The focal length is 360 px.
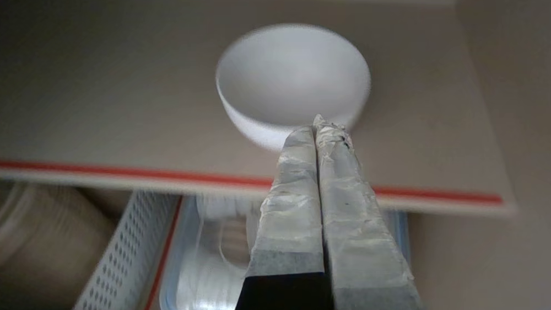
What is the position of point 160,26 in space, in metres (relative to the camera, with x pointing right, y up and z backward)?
(-0.133, 0.148, -0.413)

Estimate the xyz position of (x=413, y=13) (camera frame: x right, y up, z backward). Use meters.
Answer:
(0.163, 0.167, -0.414)

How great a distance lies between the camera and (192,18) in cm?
41.8

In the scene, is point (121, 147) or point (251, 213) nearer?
point (121, 147)

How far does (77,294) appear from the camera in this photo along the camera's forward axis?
0.46 metres

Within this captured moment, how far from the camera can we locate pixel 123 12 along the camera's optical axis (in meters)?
0.43

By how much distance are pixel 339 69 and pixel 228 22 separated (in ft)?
0.57

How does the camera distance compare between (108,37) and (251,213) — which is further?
(251,213)

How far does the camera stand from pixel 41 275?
0.41 meters

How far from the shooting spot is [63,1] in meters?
0.46

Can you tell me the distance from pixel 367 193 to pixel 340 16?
1.192 feet

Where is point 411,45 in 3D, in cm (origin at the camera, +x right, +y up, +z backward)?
(14.7, 11.8, -37.8)

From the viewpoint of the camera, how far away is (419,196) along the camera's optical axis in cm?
27.0

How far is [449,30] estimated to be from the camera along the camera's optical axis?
390mm

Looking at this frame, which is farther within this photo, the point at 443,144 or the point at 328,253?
the point at 443,144

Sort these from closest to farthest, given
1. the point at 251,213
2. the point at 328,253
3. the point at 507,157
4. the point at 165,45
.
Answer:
the point at 328,253, the point at 507,157, the point at 165,45, the point at 251,213

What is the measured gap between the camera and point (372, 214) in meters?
0.09

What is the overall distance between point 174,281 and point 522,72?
0.42m

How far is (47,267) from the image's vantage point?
1.382 ft

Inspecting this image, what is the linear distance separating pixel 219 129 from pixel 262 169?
0.193 feet

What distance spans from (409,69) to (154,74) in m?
0.26

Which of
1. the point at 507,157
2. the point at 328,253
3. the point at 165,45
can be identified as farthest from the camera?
the point at 165,45

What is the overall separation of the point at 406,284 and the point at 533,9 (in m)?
0.29
